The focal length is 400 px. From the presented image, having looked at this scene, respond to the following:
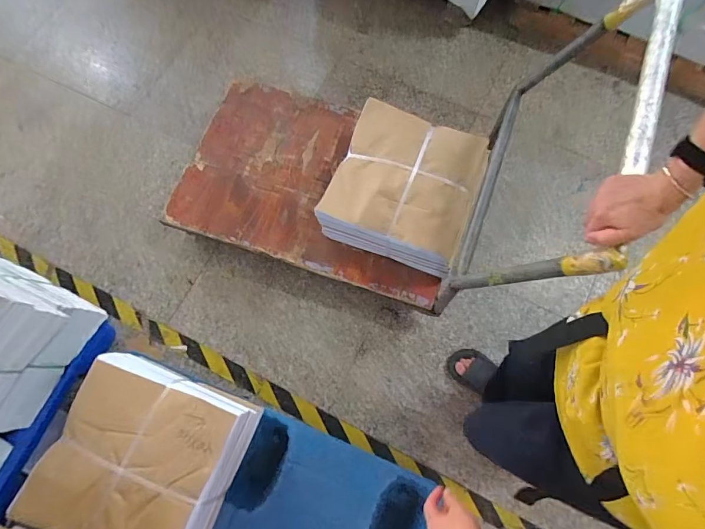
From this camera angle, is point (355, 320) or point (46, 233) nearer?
point (355, 320)

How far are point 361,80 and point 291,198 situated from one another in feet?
2.601

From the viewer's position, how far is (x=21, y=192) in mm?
1634

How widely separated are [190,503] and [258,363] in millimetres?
456

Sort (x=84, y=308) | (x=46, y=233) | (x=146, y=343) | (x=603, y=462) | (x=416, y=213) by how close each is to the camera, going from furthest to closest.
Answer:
(x=46, y=233)
(x=146, y=343)
(x=84, y=308)
(x=416, y=213)
(x=603, y=462)

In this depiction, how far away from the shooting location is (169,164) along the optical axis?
1.631 meters

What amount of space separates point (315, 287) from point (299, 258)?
17.7 cm

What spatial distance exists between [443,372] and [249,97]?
47.61 inches

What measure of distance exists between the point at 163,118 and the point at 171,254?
65.0 cm

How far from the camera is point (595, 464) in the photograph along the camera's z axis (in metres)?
0.445

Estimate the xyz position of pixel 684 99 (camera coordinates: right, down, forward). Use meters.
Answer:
(1.466, -0.727, 1.654)

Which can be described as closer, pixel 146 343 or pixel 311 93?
pixel 146 343

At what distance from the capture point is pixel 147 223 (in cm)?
154.7

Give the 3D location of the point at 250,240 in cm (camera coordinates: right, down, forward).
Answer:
(-32.8, -8.0, 132.5)

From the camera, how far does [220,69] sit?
184.4 centimetres

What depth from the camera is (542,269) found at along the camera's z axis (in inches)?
25.30

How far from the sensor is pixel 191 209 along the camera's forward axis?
4.485ft

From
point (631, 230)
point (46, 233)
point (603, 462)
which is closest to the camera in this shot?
point (603, 462)

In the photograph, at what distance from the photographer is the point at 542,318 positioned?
1.317 meters

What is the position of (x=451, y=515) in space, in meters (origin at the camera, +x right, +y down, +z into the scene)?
(0.135, 0.341, 0.531)

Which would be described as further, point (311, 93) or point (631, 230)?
point (311, 93)

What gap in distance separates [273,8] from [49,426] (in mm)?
1854

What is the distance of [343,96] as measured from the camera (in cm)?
173.8
